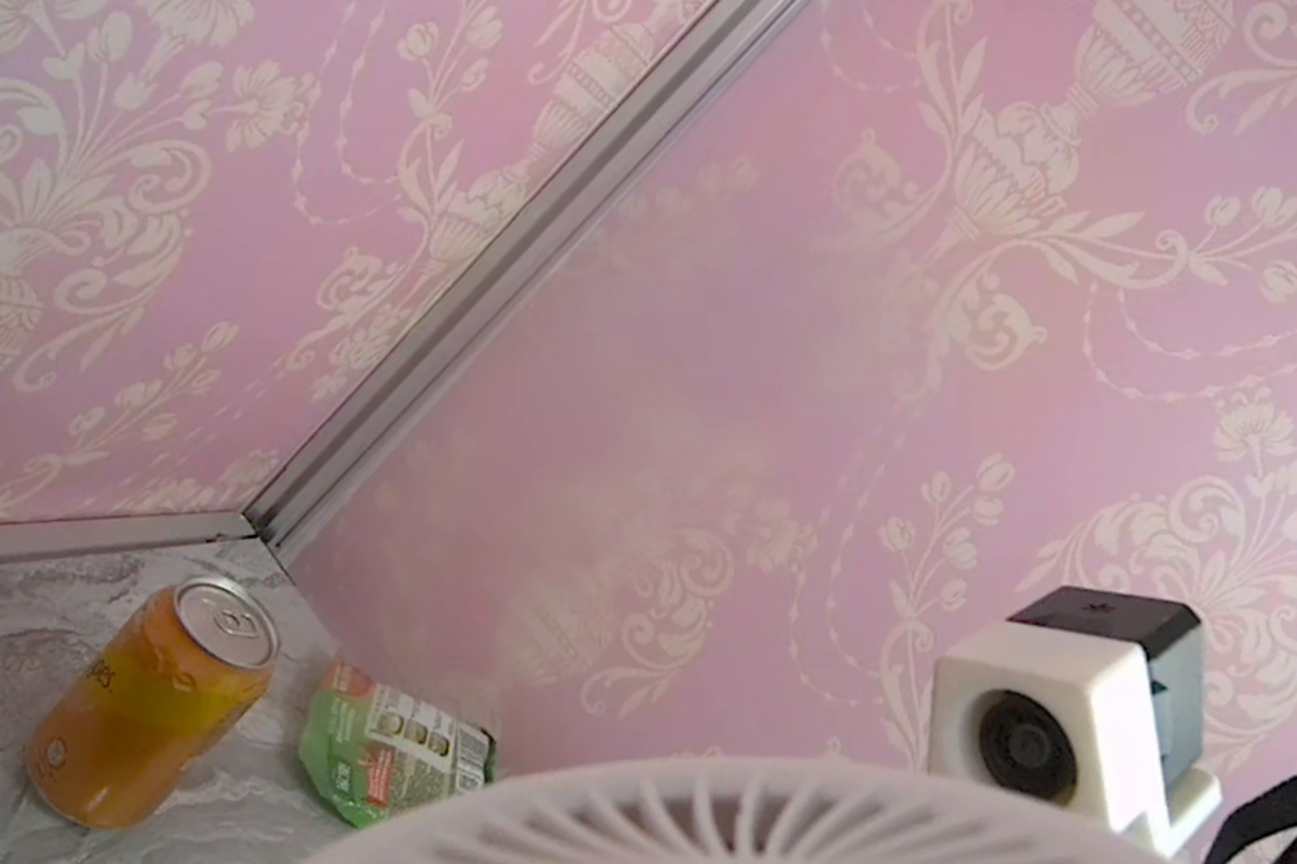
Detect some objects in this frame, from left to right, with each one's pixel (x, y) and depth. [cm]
orange soda can: [183, 670], 46.3 cm
green snack package: [373, 751], 67.1 cm

